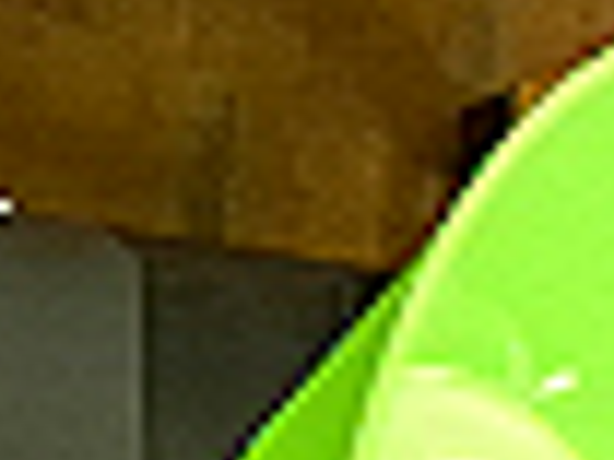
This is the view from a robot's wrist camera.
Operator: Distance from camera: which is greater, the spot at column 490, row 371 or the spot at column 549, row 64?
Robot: The spot at column 549, row 64
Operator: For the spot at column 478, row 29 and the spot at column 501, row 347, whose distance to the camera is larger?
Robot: The spot at column 478, row 29
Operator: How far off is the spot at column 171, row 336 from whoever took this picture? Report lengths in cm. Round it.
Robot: 61 centimeters
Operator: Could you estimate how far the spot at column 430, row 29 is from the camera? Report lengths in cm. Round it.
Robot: 116 centimeters
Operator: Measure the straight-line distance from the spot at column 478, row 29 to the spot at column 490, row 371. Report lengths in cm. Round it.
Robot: 104 centimeters
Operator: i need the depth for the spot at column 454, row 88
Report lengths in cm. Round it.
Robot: 117 centimeters
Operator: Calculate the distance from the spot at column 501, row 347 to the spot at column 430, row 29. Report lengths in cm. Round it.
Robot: 99 centimeters
